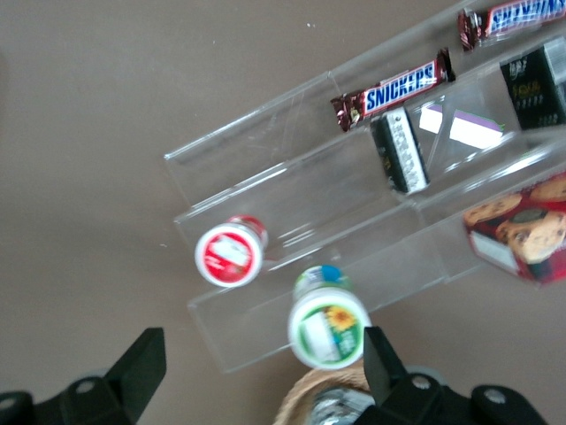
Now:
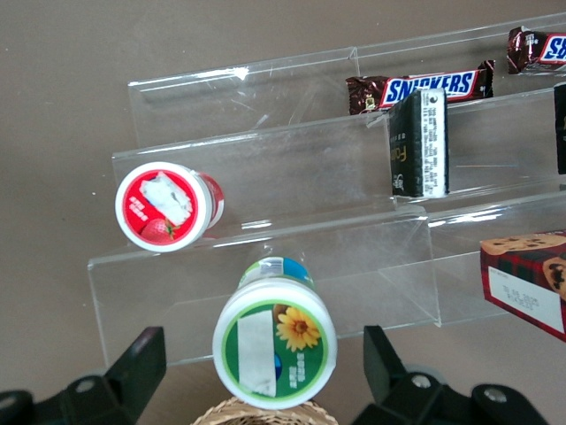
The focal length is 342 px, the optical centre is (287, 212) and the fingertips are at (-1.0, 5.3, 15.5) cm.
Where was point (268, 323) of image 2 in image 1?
[322, 319]
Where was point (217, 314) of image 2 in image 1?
[285, 316]
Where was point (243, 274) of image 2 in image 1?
[295, 282]
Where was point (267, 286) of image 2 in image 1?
[316, 297]
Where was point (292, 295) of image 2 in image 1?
[332, 298]
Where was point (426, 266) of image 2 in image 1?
[426, 242]
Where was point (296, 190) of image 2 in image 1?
[316, 206]
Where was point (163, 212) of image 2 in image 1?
[230, 260]
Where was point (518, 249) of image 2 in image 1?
[485, 216]
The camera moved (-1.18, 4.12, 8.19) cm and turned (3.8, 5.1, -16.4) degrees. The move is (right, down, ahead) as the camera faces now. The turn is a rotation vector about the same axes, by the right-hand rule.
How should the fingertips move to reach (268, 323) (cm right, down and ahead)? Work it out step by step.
In image 1: (322, 319)
Lens distortion: small
With the camera's turn undone = (322, 319) rotated by (-3.8, -5.1, 16.4) degrees = (257, 345)
Disparity in y = 345 − 323 = 22 px
Pixels from centre = 345 − 212 = 133 px
Depth = (focal length × move down − pixels from centre × move ahead) ÷ disparity = (342 × 4.12 − 133 × 8.19) ÷ 22 = (1409.04 − 1089.27) ÷ 22 = 319.77 ÷ 22 = 14.5 cm
Right of the camera = (x − centre x) × depth ÷ focal length = (268 − 287) × 14.5 ÷ 342 = -0.8 cm
Down from the camera = (y − centre y) × depth ÷ focal length = (323 − 212) × 14.5 ÷ 342 = 4.7 cm
Offset = (right, down, depth) − fingertips = (-0.8, 4.7, 14.5) − (-1.0, 5.3, 15.5) = (0.2, -0.6, -1.0) cm
Would the fingertips close on that exact spot? yes
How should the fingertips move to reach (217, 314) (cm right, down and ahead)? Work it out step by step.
In image 1: (285, 316)
Lens distortion: small
With the camera's turn undone = (285, 316) rotated by (-3.8, -5.1, 16.4) degrees = (221, 333)
Disparity in y = 333 − 314 = 19 px
Pixels from centre = 333 − 212 = 121 px
Depth = (focal length × move down − pixels from centre × move ahead) ÷ disparity = (342 × 4.12 − 121 × 8.19) ÷ 19 = (1409.04 − 990.99) ÷ 19 = 418.05 ÷ 19 = 22.0 cm
Right of the camera = (x − centre x) × depth ÷ focal length = (217 − 287) × 22.0 ÷ 342 = -4.5 cm
Down from the camera = (y − centre y) × depth ÷ focal length = (314 − 212) × 22.0 ÷ 342 = 6.6 cm
Offset = (right, down, depth) − fingertips = (-4.5, 6.6, 22.0) − (-1.0, 5.3, 15.5) = (-3.5, 1.3, 6.5) cm
Would the fingertips close on that exact spot? no
